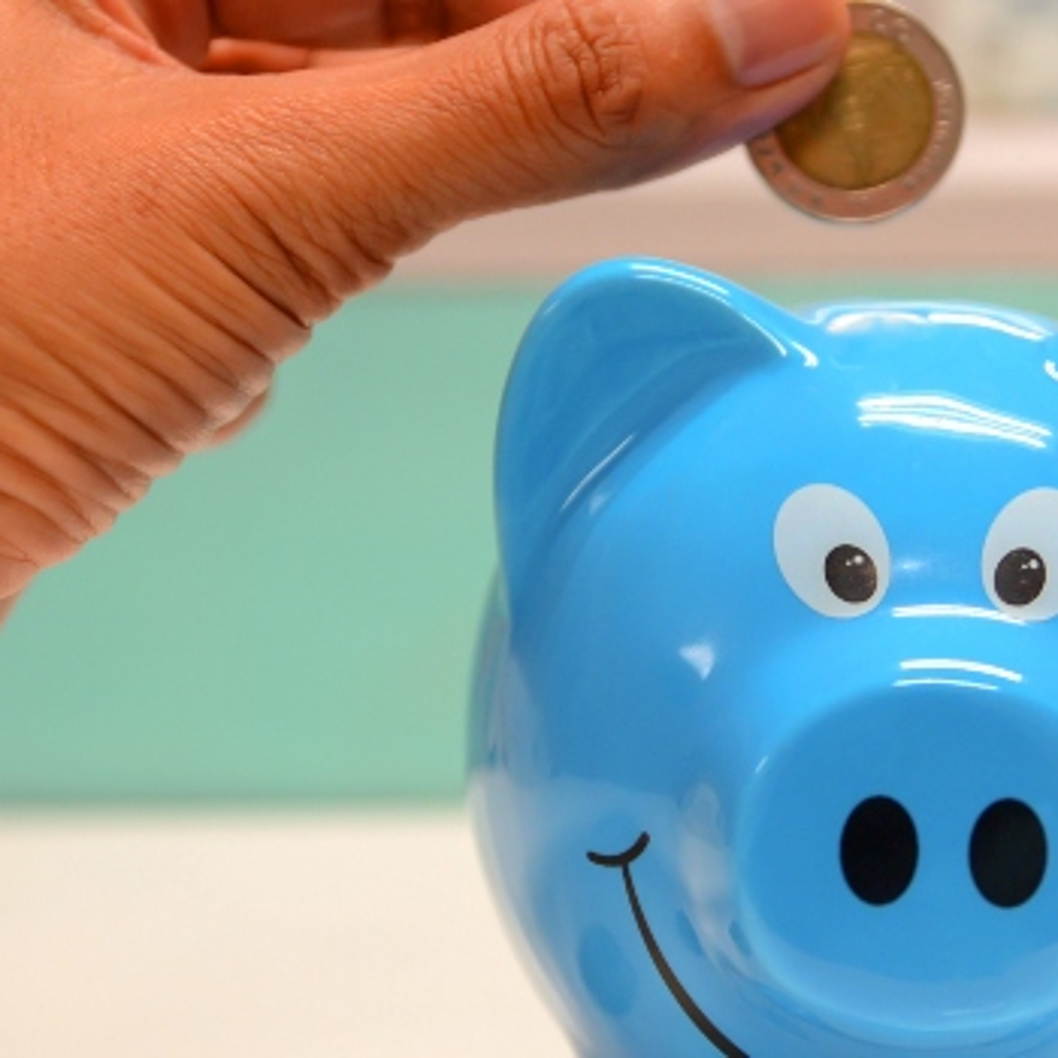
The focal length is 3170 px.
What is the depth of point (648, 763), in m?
0.34
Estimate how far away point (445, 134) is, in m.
0.36
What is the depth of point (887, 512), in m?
0.34
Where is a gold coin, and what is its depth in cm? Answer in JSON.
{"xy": [863, 119], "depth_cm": 38.5}
